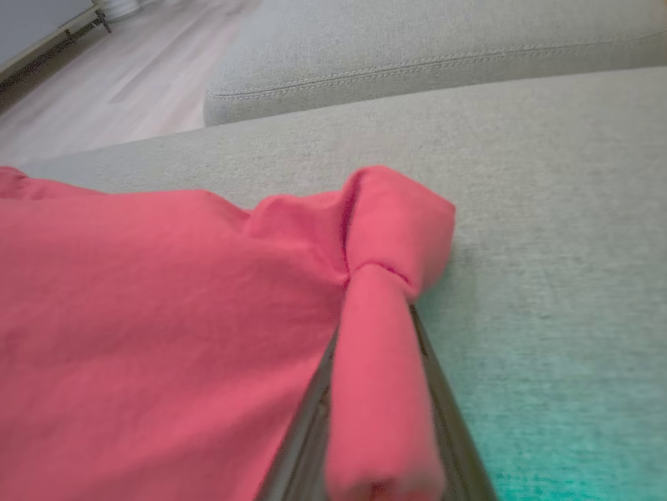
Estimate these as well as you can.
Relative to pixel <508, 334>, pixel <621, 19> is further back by 214 mm.
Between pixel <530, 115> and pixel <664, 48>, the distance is 283 mm.
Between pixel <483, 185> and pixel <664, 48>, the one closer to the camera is pixel <483, 185>.
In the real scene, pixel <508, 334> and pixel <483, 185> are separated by 71 mm, point to point.
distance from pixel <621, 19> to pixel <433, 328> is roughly 410 mm
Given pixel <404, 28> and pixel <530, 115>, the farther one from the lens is pixel <404, 28>.
